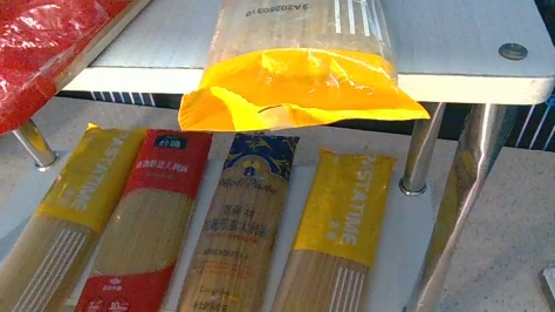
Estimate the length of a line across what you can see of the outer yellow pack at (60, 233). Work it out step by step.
Physical size ≈ 7.9 cm
Opposite edges: (31, 215), (91, 253)
Size in pixels = sqrt((91 - 31)^2 + (253 - 215)^2) = 71 px
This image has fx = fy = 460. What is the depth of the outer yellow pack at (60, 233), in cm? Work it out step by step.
Depth = focal length * physical size / size in pixels = 460 * 7.9 / 71 = 51.2 cm
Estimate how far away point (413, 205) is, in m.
0.505
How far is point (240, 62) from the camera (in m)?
0.175
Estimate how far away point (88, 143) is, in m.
0.567
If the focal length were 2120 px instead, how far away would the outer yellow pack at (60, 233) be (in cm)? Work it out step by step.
Depth = focal length * physical size / size in pixels = 2120 * 7.9 / 71 = 235.9 cm
